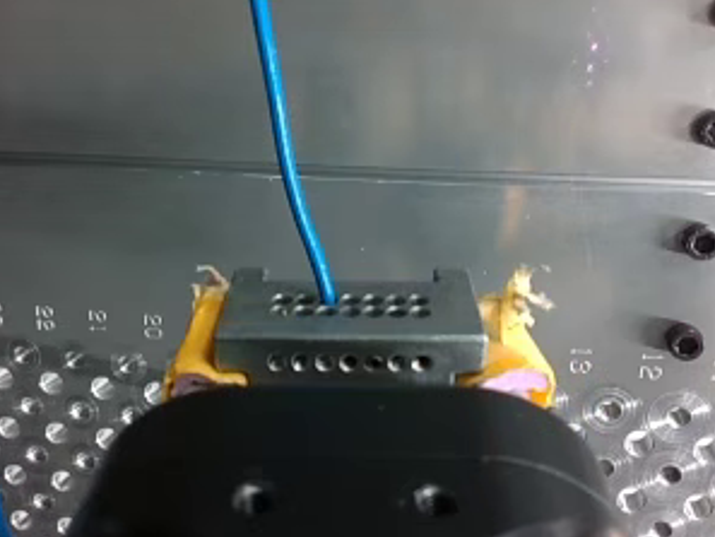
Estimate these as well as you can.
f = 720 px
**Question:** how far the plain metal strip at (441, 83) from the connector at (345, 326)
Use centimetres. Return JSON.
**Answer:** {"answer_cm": 11.1}

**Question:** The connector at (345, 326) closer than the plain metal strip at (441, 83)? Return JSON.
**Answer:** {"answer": true}

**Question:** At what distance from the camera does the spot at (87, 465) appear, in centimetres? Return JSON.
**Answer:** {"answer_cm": 26.7}

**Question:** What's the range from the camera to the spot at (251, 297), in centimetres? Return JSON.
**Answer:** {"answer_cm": 12.6}

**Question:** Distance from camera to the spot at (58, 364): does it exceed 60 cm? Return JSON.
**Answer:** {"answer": false}

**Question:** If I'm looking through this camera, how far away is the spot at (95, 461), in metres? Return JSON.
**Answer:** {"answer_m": 0.264}

